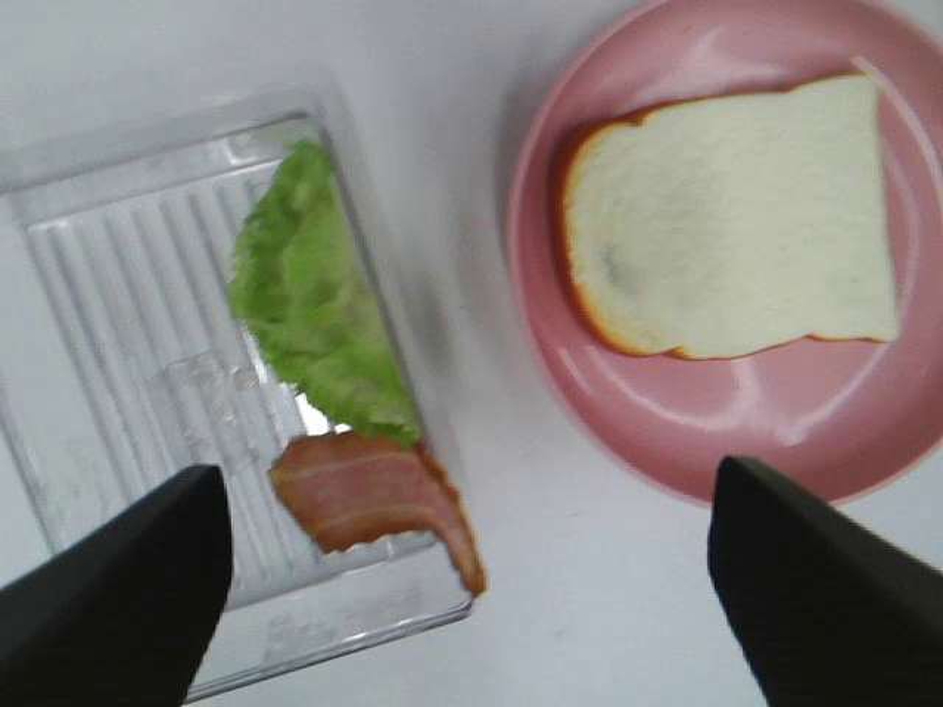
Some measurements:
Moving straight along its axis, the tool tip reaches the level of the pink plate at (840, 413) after 18cm.
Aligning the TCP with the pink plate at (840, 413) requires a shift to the right.
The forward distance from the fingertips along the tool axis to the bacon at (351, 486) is 15cm.
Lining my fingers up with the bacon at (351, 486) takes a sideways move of 5cm to the left.
